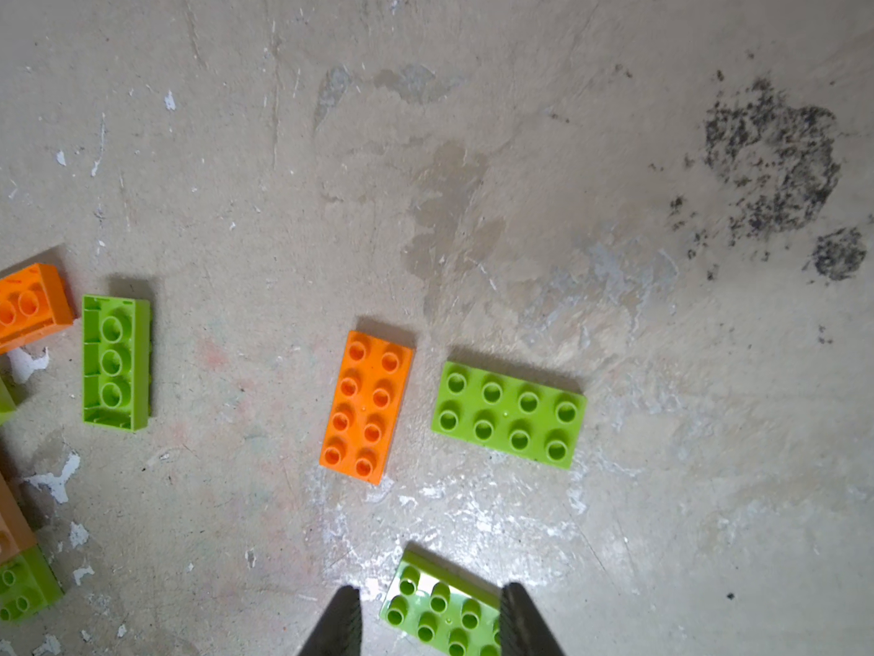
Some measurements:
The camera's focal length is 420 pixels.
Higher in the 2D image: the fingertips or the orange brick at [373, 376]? The orange brick at [373, 376].
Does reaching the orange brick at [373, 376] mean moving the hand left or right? Left.
